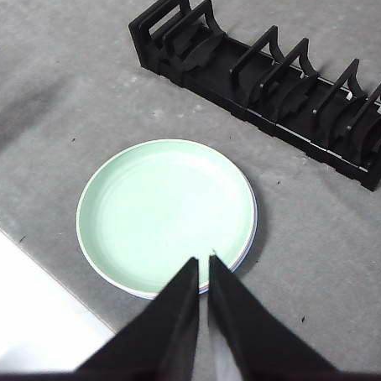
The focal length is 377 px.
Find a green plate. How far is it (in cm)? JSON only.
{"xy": [166, 214], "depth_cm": 46.3}
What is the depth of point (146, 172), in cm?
49.1
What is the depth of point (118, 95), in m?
0.592
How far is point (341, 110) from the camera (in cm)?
49.3
